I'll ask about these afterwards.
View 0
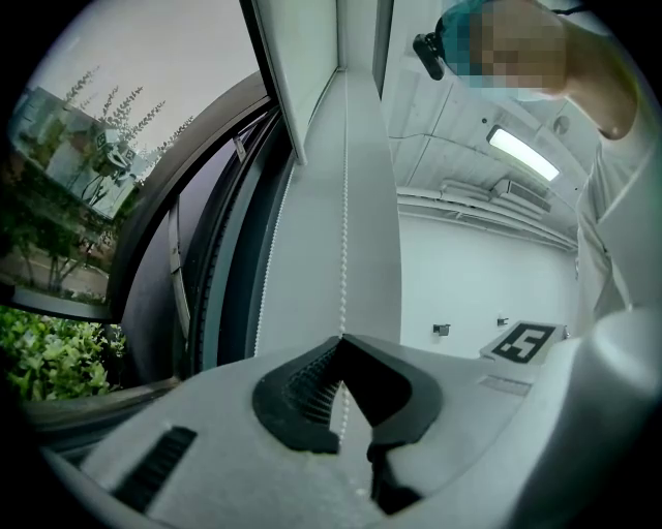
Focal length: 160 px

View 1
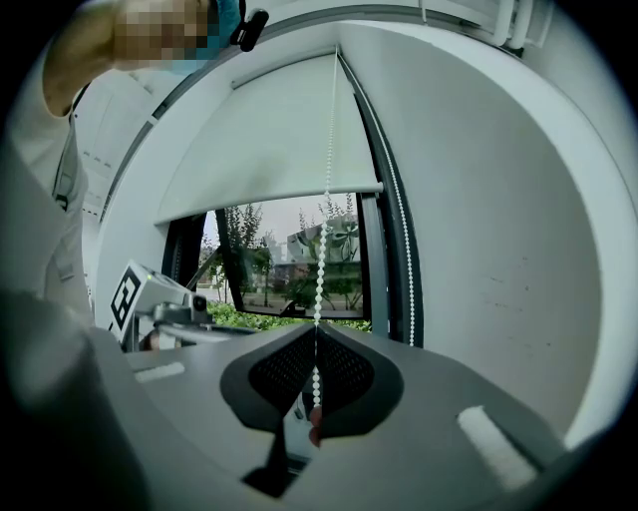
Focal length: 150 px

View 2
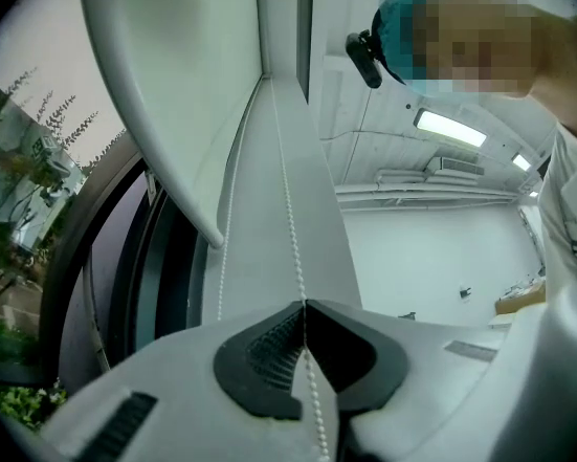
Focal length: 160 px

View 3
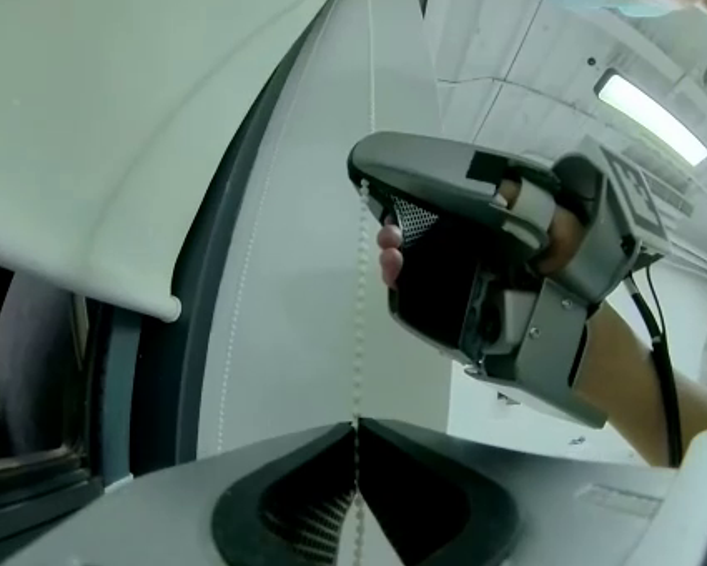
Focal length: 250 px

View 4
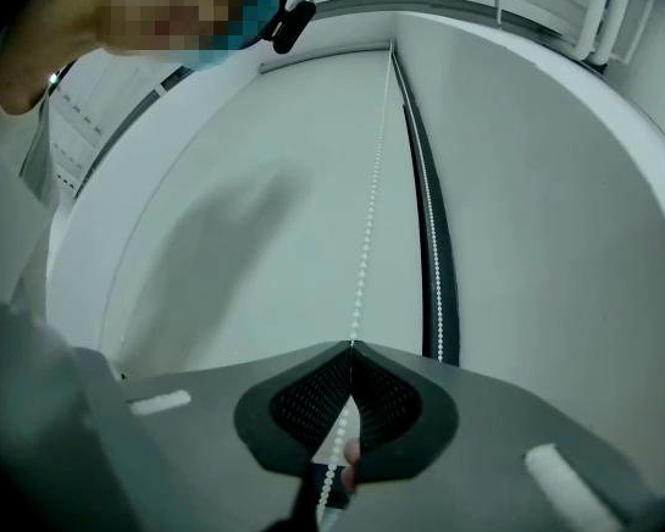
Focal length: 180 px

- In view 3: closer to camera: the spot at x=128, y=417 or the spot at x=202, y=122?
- The spot at x=128, y=417.
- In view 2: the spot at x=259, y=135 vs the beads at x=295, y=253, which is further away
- The spot at x=259, y=135.
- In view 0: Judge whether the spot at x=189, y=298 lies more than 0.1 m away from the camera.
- Yep.
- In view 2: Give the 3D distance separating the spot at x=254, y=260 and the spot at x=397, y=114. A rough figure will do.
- 1.9 m.
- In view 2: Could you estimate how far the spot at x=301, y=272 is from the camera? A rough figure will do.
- 0.2 m.
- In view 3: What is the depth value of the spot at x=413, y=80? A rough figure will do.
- 0.3 m.
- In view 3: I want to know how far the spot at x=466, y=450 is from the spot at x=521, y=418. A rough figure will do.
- 2.1 m.
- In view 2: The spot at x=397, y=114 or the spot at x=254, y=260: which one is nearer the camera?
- The spot at x=254, y=260.
